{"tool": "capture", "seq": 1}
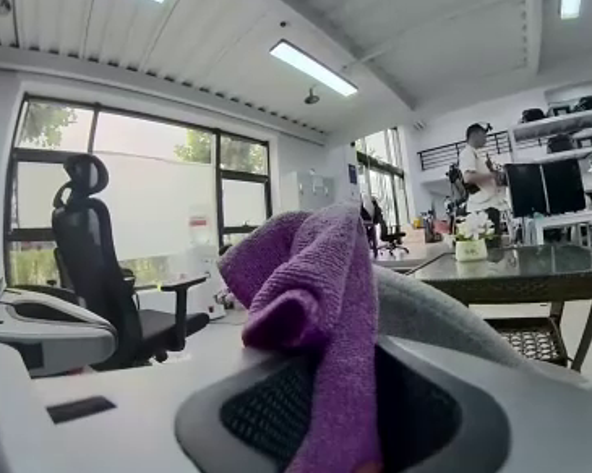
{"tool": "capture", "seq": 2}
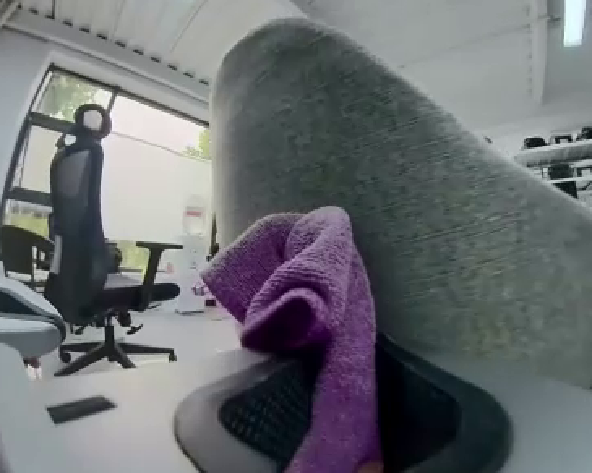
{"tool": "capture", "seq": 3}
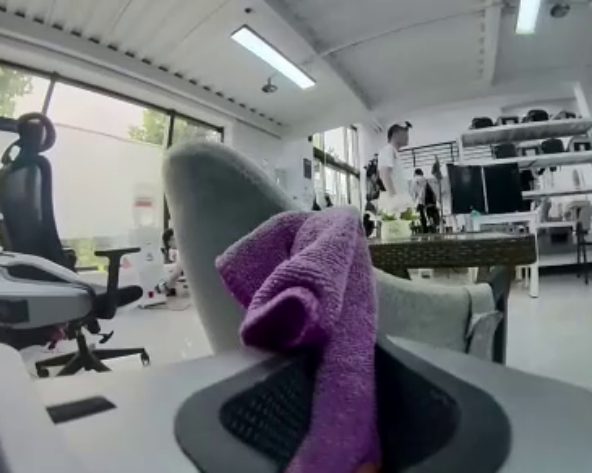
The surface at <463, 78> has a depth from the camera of 2.68 m.
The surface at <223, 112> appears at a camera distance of 3.83 m.
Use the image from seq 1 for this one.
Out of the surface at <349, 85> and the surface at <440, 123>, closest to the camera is the surface at <349, 85>.
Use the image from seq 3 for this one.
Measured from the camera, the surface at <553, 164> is 2.01 m away.
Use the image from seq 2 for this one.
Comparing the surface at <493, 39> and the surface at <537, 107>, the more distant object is the surface at <537, 107>.
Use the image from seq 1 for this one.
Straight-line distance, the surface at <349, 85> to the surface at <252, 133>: 1.99 m.
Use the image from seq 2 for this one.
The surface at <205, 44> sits 2.38 m from the camera.
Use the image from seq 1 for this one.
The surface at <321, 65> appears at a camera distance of 2.18 m.
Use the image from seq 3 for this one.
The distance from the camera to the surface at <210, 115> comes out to 3.72 m.
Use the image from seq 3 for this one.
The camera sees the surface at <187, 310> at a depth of 2.59 m.
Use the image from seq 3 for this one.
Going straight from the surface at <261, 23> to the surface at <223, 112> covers 1.89 m.
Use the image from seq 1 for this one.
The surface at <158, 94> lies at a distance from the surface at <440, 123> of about 6.17 m.
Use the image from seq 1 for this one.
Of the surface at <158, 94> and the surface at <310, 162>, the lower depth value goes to the surface at <158, 94>.
